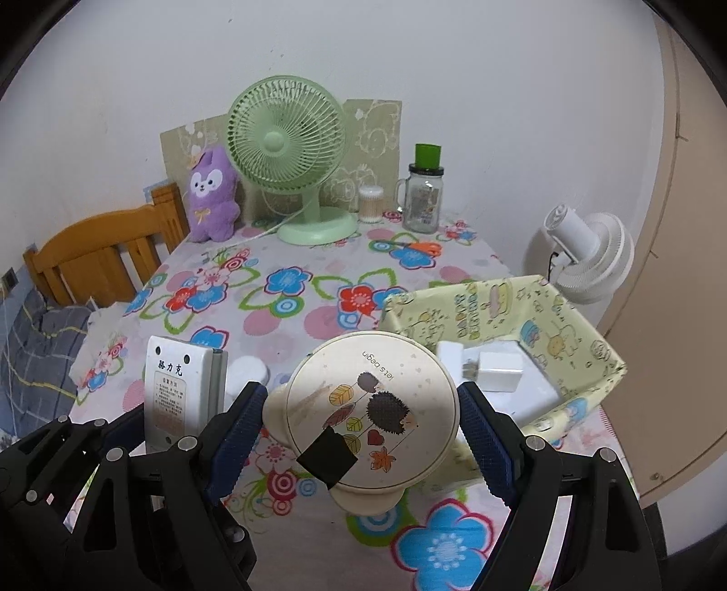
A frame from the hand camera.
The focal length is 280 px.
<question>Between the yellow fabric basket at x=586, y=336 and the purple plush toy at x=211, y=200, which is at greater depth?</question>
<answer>Looks like the purple plush toy.</answer>
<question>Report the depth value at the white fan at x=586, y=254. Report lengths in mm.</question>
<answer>Looks like 551 mm.</answer>
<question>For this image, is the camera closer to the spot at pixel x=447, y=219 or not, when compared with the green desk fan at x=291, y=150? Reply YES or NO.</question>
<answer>NO</answer>
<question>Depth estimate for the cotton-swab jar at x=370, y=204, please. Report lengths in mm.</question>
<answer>Its depth is about 580 mm.</answer>
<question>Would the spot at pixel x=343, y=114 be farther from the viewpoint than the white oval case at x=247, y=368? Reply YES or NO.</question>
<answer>YES</answer>
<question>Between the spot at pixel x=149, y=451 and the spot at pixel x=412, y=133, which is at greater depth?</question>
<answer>I'd go with the spot at pixel x=412, y=133.</answer>
